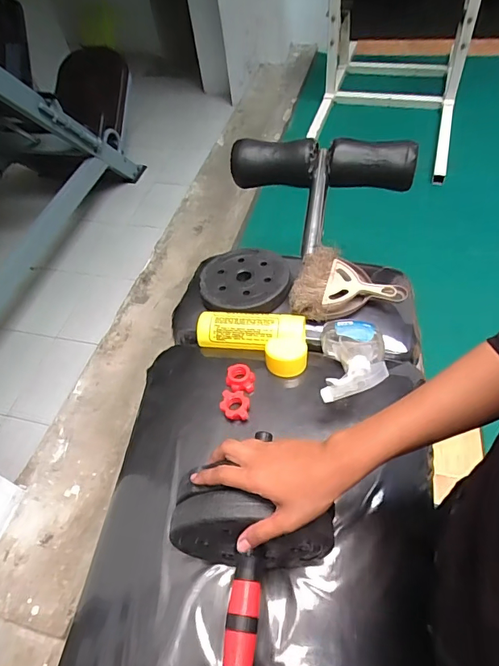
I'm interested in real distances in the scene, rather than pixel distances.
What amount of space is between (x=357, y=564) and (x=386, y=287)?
441 mm

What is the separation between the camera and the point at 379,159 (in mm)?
1105

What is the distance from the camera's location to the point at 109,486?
3.984 feet

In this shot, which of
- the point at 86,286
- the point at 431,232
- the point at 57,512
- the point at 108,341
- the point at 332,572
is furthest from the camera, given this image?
the point at 86,286

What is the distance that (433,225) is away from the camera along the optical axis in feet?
5.648

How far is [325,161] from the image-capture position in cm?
112.0

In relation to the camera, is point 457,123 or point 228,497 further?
point 457,123

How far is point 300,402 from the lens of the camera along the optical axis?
66.1cm

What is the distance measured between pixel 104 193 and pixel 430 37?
1.807 meters

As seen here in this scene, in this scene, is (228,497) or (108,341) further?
(108,341)

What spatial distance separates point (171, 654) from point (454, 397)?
42.4cm

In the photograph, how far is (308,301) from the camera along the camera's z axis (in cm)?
74.3

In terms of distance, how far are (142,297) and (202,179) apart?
0.704 m

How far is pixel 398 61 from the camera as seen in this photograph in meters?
2.250

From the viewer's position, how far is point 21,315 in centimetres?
196.0

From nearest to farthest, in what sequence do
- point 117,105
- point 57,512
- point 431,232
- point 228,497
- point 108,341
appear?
1. point 228,497
2. point 57,512
3. point 108,341
4. point 431,232
5. point 117,105

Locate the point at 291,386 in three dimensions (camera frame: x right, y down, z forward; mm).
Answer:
(67, 85, 695)

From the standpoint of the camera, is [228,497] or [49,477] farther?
[49,477]

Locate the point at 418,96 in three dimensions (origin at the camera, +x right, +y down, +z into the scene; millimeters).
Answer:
(796, -1116, 2084)

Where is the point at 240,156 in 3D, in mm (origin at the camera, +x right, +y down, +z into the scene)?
(-26, -483, 1208)

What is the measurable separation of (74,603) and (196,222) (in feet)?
4.545

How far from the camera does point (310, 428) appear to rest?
62.3 centimetres

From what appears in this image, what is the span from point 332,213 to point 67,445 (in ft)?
4.000
